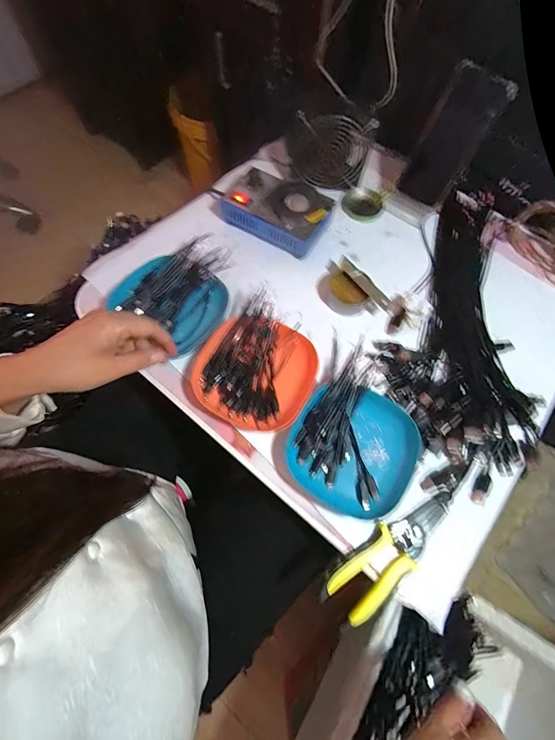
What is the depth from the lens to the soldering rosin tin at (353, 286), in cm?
46.5
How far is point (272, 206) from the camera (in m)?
0.466
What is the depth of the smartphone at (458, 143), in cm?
48.8
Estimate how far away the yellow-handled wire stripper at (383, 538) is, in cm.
35.5
